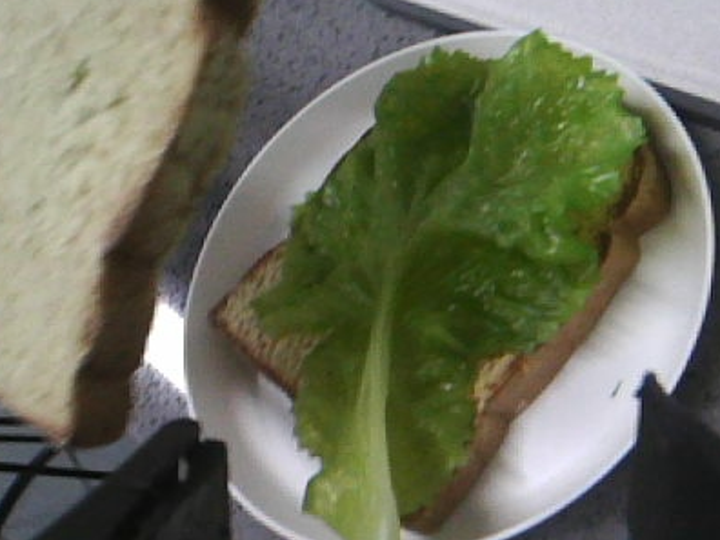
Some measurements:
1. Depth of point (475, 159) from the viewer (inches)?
10.0 in
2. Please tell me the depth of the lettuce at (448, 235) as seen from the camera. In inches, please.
9.9 in
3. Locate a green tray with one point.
I don't see a green tray.
